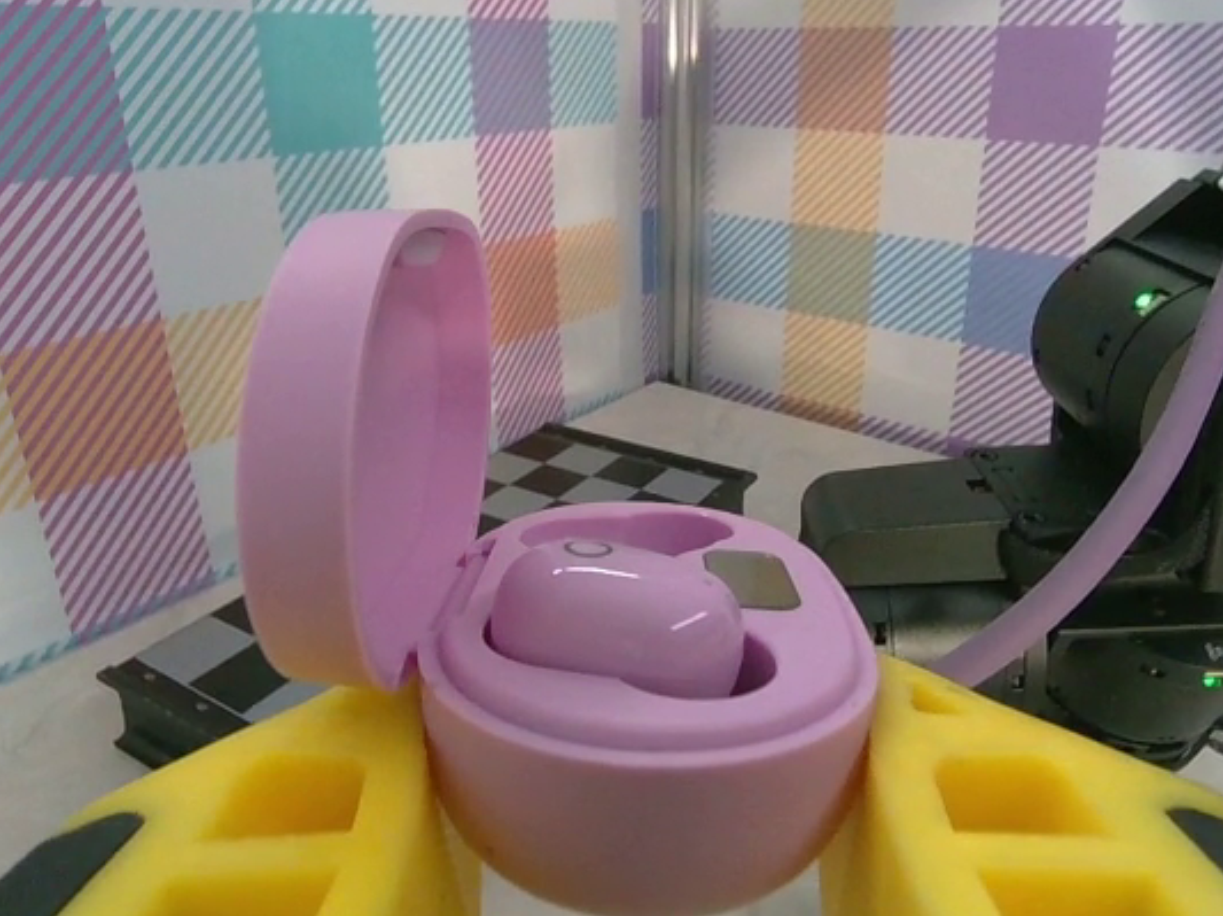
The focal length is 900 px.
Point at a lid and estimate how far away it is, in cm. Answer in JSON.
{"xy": [343, 448], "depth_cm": 5.7}
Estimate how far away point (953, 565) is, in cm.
23.4
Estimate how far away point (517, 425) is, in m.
0.817
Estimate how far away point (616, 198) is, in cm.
86.9
